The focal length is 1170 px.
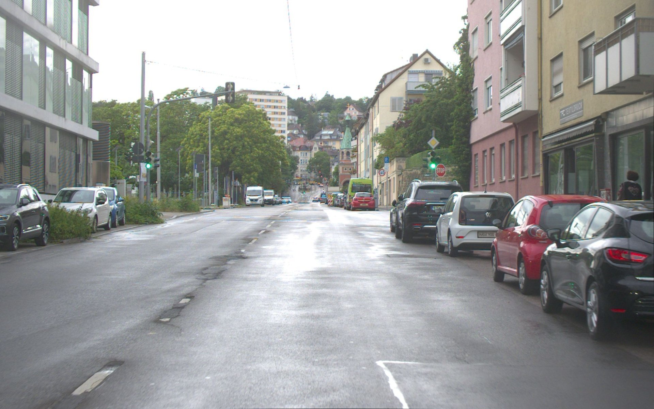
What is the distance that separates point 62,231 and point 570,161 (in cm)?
1636

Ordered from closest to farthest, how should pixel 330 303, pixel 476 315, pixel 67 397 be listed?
1. pixel 67 397
2. pixel 476 315
3. pixel 330 303

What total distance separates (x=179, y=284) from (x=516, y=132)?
30.0m

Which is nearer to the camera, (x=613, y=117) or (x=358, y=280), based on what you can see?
(x=358, y=280)

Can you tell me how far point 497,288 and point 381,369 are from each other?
8989mm

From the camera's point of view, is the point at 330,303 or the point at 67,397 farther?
the point at 330,303

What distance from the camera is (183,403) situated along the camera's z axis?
822 cm

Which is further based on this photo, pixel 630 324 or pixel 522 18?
pixel 522 18

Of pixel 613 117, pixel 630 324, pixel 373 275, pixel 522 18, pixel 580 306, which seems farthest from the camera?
pixel 522 18

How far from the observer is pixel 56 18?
51.4 metres

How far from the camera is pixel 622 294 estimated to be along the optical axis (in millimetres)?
11781

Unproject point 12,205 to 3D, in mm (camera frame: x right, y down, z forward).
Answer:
(-7371, 128, 27566)

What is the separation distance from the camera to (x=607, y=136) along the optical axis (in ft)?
100

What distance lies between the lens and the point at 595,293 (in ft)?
40.8

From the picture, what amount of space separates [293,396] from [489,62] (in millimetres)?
46077

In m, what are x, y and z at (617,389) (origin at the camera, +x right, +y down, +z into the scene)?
(2.29, 1.47, 9.15)

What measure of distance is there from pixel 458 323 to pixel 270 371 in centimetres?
429

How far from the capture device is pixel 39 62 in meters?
48.8

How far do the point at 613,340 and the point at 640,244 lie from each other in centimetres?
101

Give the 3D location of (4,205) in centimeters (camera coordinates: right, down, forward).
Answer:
(-751, 13, 2739)

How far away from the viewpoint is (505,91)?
48674 mm

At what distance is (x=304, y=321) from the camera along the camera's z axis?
13.4 m

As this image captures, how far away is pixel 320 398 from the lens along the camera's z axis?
8613mm
